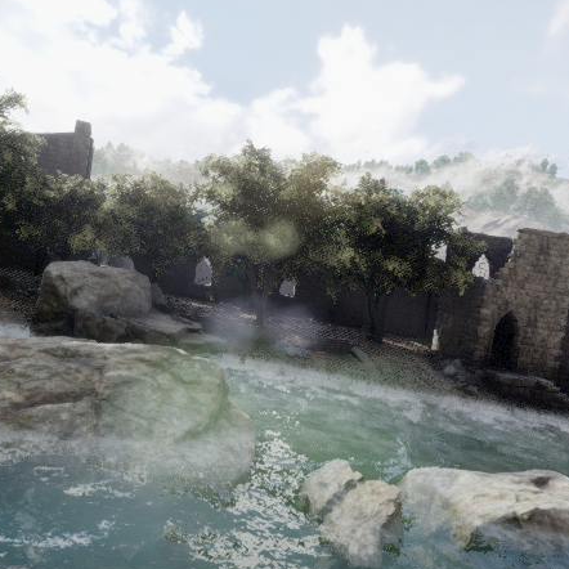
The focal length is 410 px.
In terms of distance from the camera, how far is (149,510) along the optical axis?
9780 mm

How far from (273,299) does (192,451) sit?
957 inches

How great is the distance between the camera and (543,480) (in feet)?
44.2

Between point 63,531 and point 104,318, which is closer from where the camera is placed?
point 63,531

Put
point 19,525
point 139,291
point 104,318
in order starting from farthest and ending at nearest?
point 139,291, point 104,318, point 19,525

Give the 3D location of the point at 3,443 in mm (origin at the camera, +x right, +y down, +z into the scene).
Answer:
(-6553, 3701, 9243)

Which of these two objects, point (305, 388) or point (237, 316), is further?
point (237, 316)

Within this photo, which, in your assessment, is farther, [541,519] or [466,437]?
[466,437]

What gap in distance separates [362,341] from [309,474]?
19197 mm

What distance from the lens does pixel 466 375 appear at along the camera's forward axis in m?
28.1

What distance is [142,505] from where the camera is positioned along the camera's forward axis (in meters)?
9.76

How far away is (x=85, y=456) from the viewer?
980 cm

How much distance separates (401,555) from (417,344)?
87.9ft

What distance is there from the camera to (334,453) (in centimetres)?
1592

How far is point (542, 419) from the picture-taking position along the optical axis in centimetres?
2484

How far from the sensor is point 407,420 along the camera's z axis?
66.9 ft

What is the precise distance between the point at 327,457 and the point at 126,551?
8.54 metres

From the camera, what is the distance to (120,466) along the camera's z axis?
991cm

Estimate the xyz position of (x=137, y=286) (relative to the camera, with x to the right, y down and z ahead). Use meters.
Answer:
(-8.28, 0.12, 22.55)

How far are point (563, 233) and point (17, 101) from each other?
123 ft

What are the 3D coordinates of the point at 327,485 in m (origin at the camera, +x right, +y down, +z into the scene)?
(1.08, 5.19, 10.80)

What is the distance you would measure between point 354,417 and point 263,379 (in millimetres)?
4829

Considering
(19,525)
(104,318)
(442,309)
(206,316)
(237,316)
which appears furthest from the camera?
(442,309)
